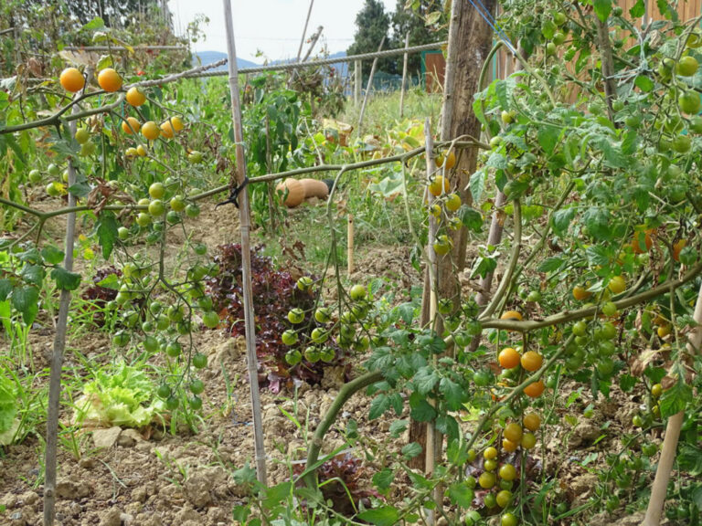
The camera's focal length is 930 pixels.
Measured from the camera, the wooden stake seen at column 58, row 357 is two hundred twenty-four centimetres away.
The range from the camera to the plant stem seen at column 332, row 419 is two hundred thirty-seven centimetres.
For the wooden stake seen at column 58, row 357, the width is three centimetres.
Going straight from the wooden stake seen at column 58, row 357 to the plant stem seen at column 332, row 419 covers sixty-nine centimetres.
